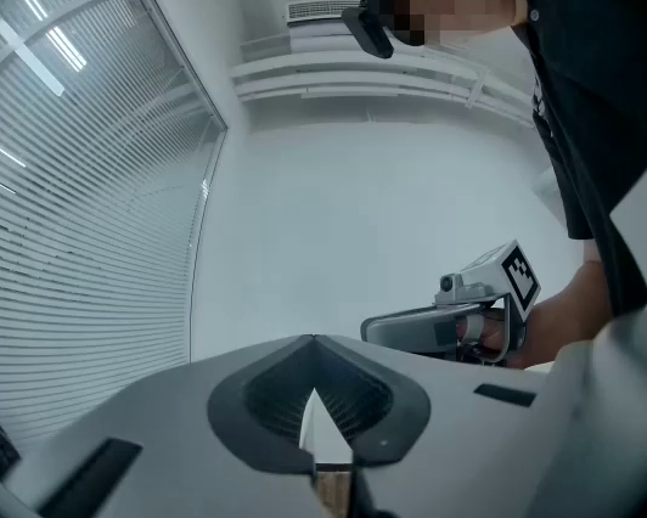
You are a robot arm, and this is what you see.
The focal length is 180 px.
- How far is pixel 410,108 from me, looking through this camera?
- About 1.36 meters
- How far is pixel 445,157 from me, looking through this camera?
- About 1.24 meters
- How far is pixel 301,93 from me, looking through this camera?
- About 1.16 meters
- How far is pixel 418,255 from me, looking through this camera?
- About 1.12 meters
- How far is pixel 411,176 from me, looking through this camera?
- About 1.22 meters
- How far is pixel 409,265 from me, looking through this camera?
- About 1.11 meters
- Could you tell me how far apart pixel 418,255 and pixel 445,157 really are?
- About 0.93 meters
